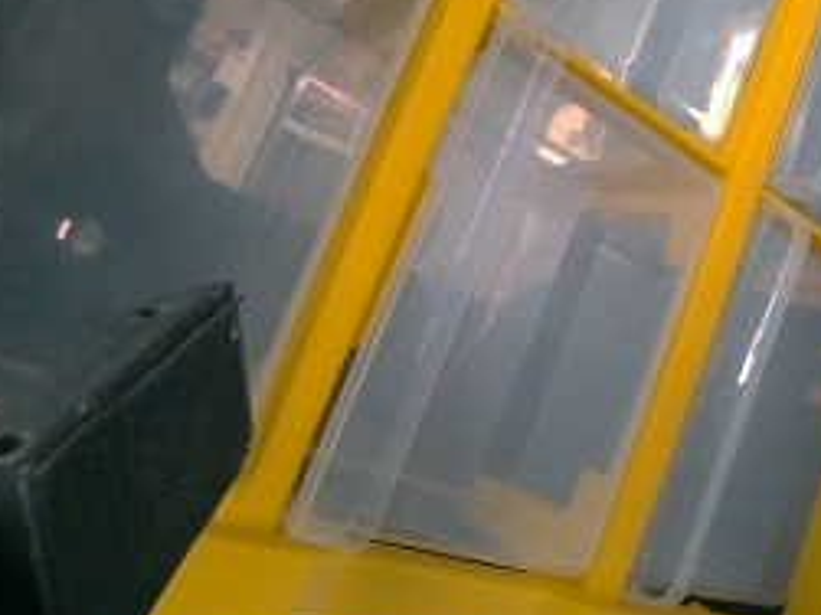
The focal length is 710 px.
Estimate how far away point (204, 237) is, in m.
0.127
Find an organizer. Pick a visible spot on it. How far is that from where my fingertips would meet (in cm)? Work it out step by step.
Where the fingertips would meet: at (575, 312), depth ≈ 11.4 cm
Organizer: at (469, 462), depth ≈ 16.4 cm
Forward = object depth - fingertip depth = 16.4 - 11.4 = 5.0 cm
Right of the fingertips ≈ -2.0 cm
Down from the fingertips ≈ 3.8 cm
Straight-line distance = √(forward² + right² + down²) = √(5.0² + (-2.0)² + 3.8²) = 6.6 cm
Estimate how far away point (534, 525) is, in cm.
17.5
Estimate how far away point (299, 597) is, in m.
0.138
